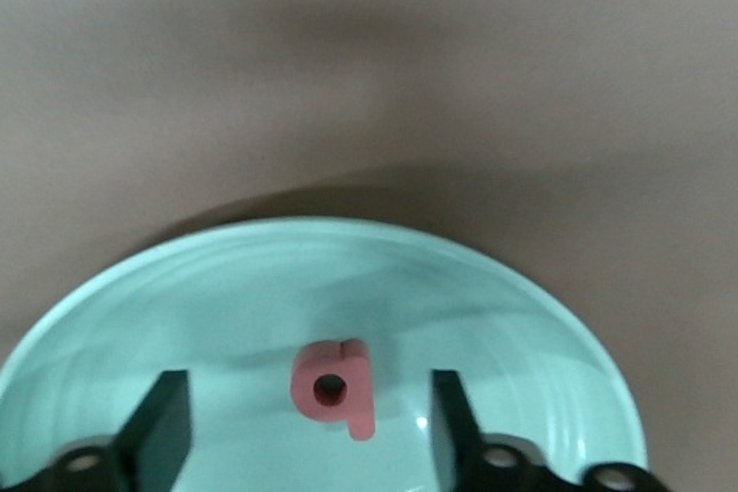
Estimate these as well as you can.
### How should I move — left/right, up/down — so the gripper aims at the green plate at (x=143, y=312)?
4.8 cm left / 2.0 cm up

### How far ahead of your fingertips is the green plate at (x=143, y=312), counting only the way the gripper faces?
About 1.0 cm

